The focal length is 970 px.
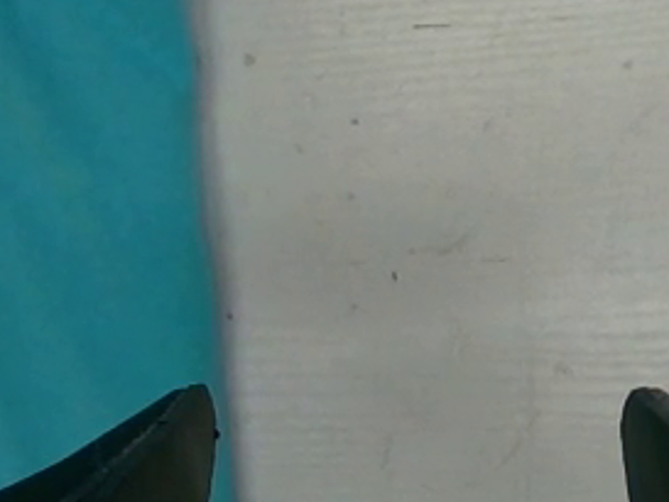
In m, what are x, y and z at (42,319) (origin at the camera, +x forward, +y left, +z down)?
(0.264, 0.077, 0.019)

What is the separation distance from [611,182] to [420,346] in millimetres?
68

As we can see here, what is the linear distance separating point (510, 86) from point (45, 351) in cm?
14.2

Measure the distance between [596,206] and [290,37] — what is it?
9.2cm

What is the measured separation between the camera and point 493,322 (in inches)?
10.21

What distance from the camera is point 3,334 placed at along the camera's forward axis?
10.42 inches

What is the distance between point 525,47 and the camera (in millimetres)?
249

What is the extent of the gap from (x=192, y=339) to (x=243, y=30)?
0.082m

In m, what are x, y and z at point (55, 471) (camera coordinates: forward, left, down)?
(0.110, 0.031, 0.025)

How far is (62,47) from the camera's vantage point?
0.835 ft

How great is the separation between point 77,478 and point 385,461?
6.65 inches

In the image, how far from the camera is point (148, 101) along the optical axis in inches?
10.06

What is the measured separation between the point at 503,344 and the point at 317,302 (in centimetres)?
5.2

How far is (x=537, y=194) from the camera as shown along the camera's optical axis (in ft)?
0.833

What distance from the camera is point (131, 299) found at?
10.31 inches

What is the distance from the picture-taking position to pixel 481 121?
253 millimetres

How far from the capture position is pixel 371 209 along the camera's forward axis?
0.847 ft

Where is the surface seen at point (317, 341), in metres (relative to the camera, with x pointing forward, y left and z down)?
(0.264, 0.004, 0.025)
